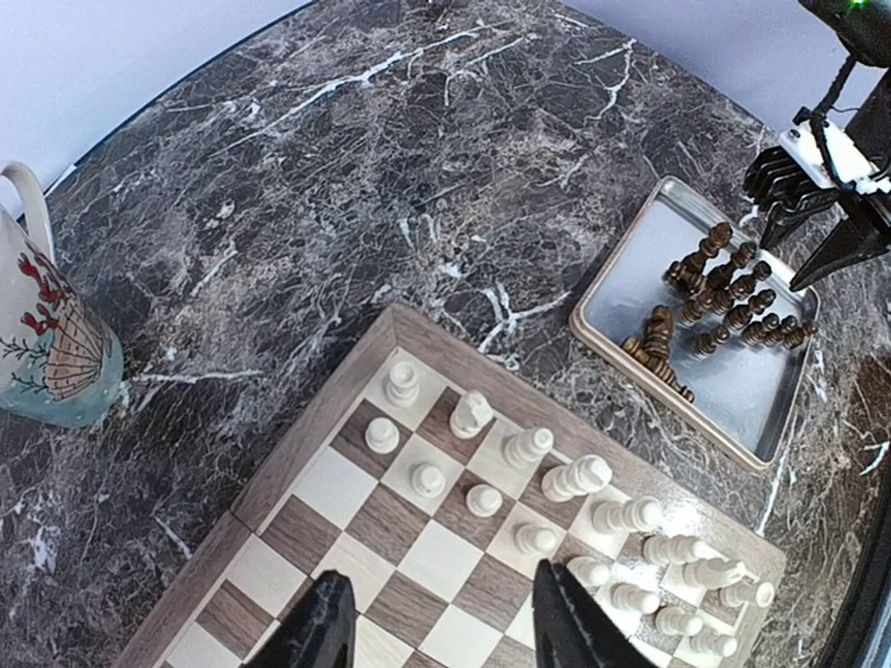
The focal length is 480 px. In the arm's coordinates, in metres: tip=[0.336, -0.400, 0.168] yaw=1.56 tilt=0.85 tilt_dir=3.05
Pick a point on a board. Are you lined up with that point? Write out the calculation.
Board: pixel (440, 576)
Where the gripper would land if lowered vertically: (418, 563)
Gap right in the picture ≈ 0.011 m
Gap up in the picture ≈ -0.007 m
Picture right, in the arm's axes = (cos(yaw), sin(yaw)) = (cos(1.56), sin(1.56)) = (0.011, 1.000)
Picture up, in the arm's axes = (-sin(yaw), cos(yaw)) = (-1.000, 0.011)
Move = gap right * picture right + gap up * picture up = 0.011 * (0.011, 1.000) + (-0.007) * (-1.000, 0.011) = (0.007, 0.011) m
Target = tip + move = (0.336, -0.400) + (0.007, 0.011) = (0.343, -0.389) m
Distance to move = sqrt(0.007^2 + 0.011^2) = 0.013 m
Lined up (within 0.02 m)? 0.013 < 0.02, so yes
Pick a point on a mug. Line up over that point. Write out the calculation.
Mug: pixel (60, 354)
Where the gripper would land if lowered vertically: (418, 563)
Gap right in the picture ≈ -0.182 m
Gap up in the picture ≈ 0.083 m
Picture right, in the arm's axes = (cos(yaw), sin(yaw)) = (cos(1.56), sin(1.56)) = (0.011, 1.000)
Picture up, in the arm's axes = (-sin(yaw), cos(yaw)) = (-1.000, 0.011)
Move = gap right * picture right + gap up * picture up = -0.182 * (0.011, 1.000) + 0.083 * (-1.000, 0.011) = (-0.085, -0.181) m
Target = tip + move = (0.336, -0.400) + (-0.085, -0.181) = (0.251, -0.581) m
Distance to move = sqrt((-0.085)^2 + (-0.181)^2) = 0.200 m
Lined up already (within 0.02 m)? 0.200 >= 0.02, so no
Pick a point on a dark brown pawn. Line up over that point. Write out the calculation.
Dark brown pawn: pixel (719, 277)
Where the gripper would land if lowered vertically: (418, 563)
Gap right in the picture ≈ 0.213 m
Gap up in the picture ≈ 0.170 m
Picture right, in the arm's axes = (cos(yaw), sin(yaw)) = (cos(1.56), sin(1.56)) = (0.011, 1.000)
Picture up, in the arm's axes = (-sin(yaw), cos(yaw)) = (-1.000, 0.011)
Move = gap right * picture right + gap up * picture up = 0.213 * (0.011, 1.000) + 0.170 * (-1.000, 0.011) = (-0.168, 0.215) m
Target = tip + move = (0.336, -0.400) + (-0.168, 0.215) = (0.168, -0.185) m
Distance to move = sqrt((-0.168)^2 + 0.215^2) = 0.273 m
Lined up already (within 0.02 m)? 0.273 >= 0.02, so no
